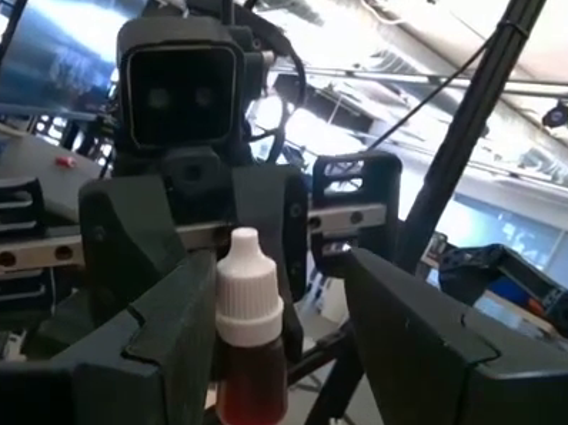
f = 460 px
Q: Looking at the image, how far left or right of the fingertips is the bottle @ <247, 323> (millimetres)?
A: left 8
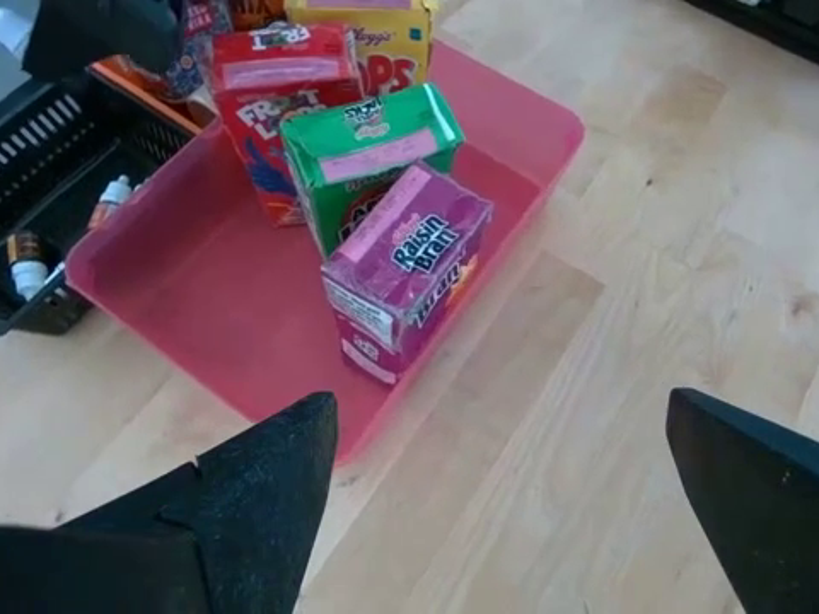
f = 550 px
Q: Looking at the image, how far left or right of the fingertips is the pink-red tray @ <205, 290> (millimetres)?
A: left 166
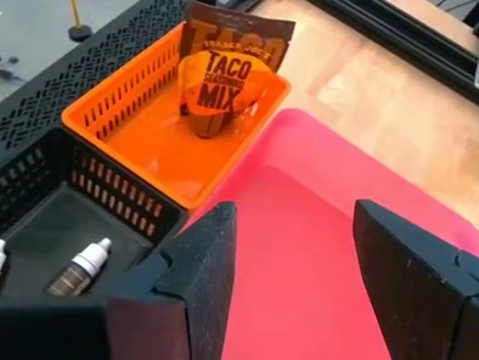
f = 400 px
Q: Looking at the image, how far left or right of the fingertips is the slotted orange basket @ <127, 130> (millimetres)?
A: left 119
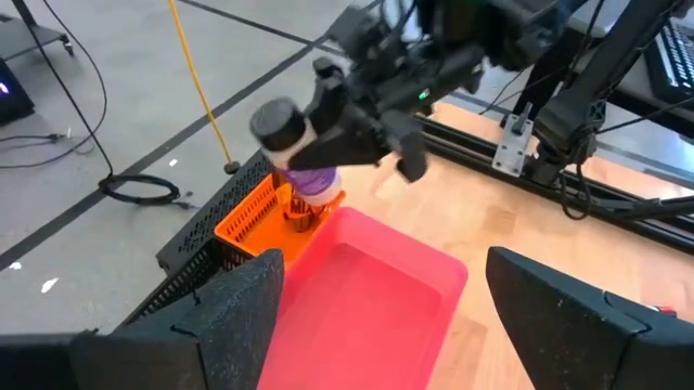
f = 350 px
Q: Looking at the image, how far left or right of the fingertips is the orange basket @ <252, 215> (millimetres)?
A: left 149
